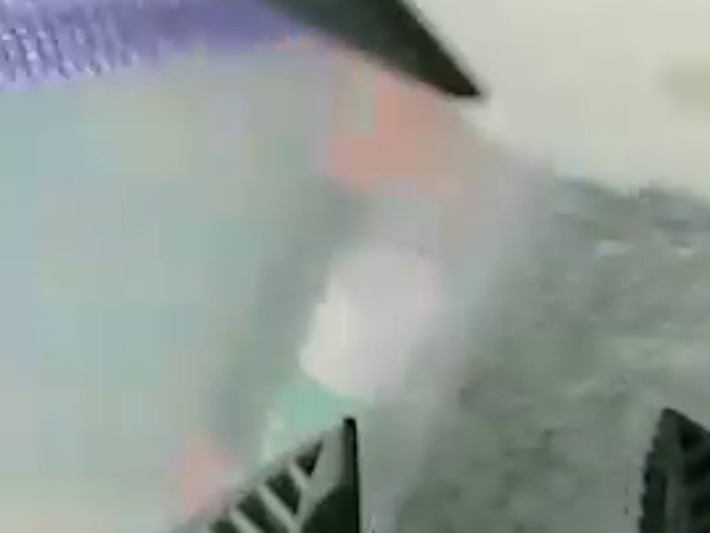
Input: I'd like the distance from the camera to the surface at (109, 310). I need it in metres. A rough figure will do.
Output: The depth is 0.34 metres.
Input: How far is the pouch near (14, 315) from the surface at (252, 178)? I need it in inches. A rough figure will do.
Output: About 3 inches.
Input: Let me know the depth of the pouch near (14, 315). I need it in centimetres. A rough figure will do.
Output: Roughly 34 centimetres from the viewpoint.
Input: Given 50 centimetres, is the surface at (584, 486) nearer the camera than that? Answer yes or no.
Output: yes
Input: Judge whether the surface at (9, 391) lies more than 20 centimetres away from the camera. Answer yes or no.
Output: yes
